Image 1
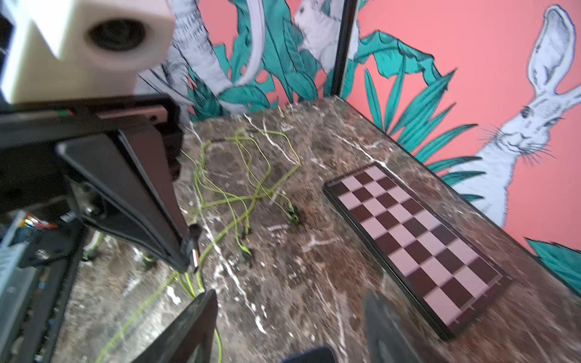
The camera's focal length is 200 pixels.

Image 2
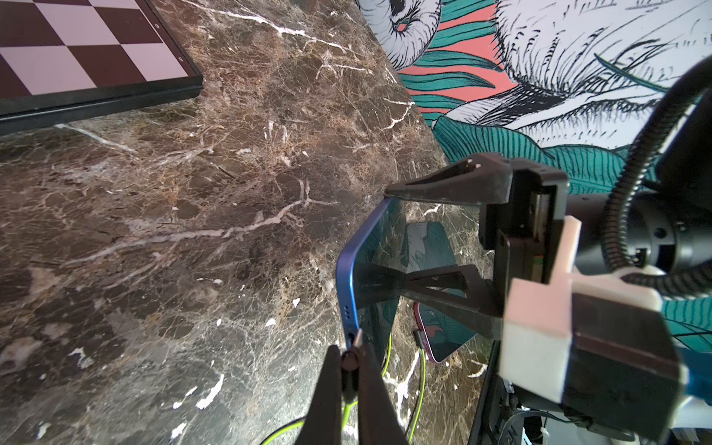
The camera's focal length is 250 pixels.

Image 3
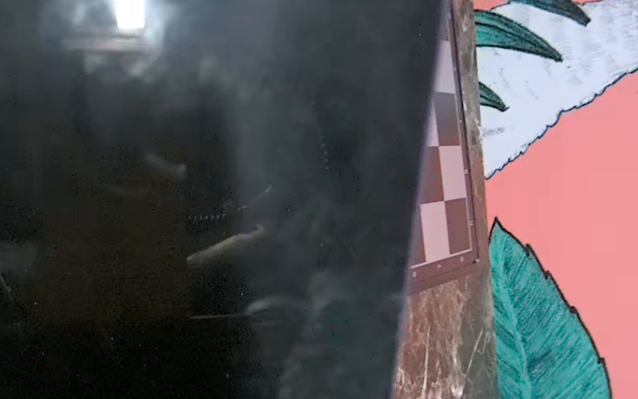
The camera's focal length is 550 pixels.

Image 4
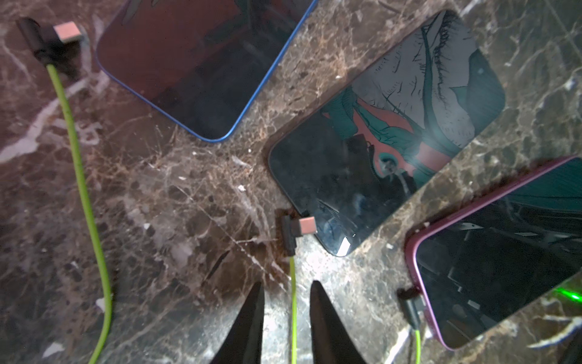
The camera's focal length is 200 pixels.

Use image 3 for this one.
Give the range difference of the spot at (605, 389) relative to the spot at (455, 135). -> 0.110 m.
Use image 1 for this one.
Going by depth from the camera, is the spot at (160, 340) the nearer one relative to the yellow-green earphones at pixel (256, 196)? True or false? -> True.
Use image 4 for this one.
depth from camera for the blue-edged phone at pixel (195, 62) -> 0.102 m.
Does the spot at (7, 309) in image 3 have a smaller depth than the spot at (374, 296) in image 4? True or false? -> True.
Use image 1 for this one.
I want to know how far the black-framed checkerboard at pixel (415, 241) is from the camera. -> 0.329 m.
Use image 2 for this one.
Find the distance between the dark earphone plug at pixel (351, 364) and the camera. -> 0.084 m.
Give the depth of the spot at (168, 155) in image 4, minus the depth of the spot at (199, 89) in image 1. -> -0.506 m.
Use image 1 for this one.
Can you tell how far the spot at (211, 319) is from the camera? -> 0.083 m.
